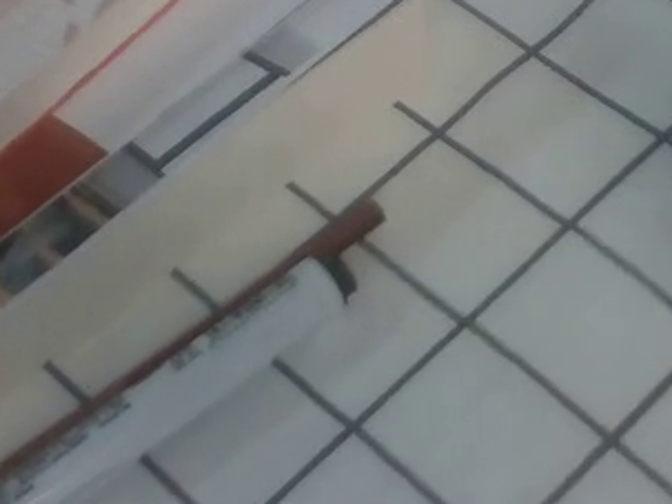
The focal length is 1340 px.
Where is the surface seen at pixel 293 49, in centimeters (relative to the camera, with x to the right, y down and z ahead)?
(-1.0, -5.1, 34.3)

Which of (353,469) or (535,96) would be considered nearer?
(353,469)

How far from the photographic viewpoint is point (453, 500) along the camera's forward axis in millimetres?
307

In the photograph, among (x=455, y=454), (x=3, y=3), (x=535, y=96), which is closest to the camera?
(x=455, y=454)

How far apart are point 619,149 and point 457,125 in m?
0.04

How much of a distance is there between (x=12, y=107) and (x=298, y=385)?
0.09 metres

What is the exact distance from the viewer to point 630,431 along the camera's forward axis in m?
0.31

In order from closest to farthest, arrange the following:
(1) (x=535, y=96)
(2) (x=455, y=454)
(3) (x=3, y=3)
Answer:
(2) (x=455, y=454), (3) (x=3, y=3), (1) (x=535, y=96)

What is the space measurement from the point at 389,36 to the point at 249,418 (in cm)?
10.7

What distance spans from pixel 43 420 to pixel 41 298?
0.106 feet

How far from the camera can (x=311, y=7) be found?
350mm

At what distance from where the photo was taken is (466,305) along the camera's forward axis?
337 mm

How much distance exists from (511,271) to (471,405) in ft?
0.13

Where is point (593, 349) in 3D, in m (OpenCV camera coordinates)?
(0.063, 0.024, 0.326)

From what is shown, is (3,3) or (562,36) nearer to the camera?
(3,3)

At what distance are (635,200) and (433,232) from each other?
0.05 meters

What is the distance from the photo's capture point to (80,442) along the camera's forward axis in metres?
0.31

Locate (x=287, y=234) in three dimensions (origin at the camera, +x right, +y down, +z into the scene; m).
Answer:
(-0.013, -0.005, 0.356)

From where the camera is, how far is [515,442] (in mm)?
314

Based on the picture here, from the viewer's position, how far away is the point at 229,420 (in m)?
0.33

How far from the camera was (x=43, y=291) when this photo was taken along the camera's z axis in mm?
318

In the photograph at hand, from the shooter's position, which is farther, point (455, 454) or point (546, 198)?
point (546, 198)

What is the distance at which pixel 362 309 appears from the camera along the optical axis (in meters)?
0.34
